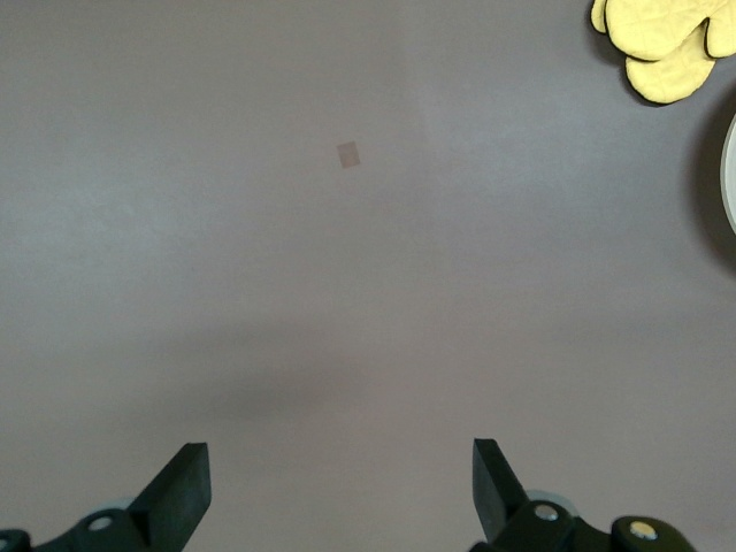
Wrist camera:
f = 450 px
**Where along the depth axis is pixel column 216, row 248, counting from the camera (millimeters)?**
577 mm

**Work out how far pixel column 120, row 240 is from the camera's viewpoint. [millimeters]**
579 mm

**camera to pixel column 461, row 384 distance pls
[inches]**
23.3 in

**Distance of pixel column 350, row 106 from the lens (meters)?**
0.549 m

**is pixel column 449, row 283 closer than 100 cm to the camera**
yes

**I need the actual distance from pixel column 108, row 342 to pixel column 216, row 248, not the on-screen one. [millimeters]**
199 mm

